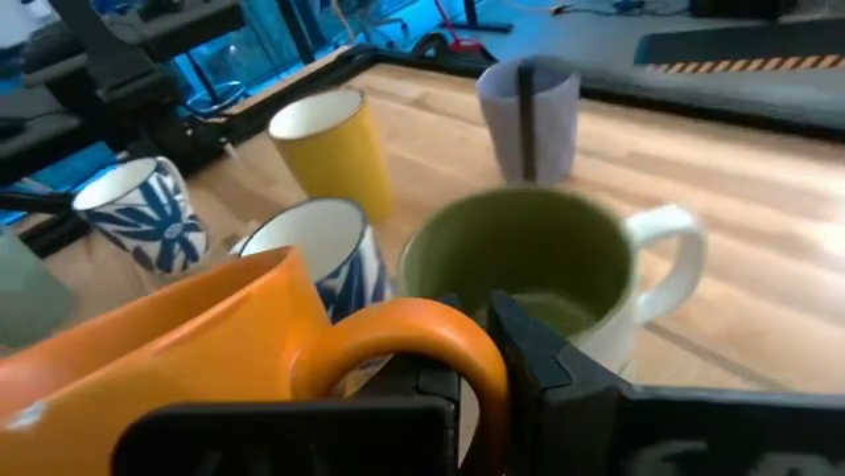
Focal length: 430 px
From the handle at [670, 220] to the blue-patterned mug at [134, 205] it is 433 mm.
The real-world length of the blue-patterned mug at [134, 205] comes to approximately 127 mm.
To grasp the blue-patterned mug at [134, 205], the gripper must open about 90 mm.
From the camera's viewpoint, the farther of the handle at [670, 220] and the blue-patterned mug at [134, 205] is the blue-patterned mug.
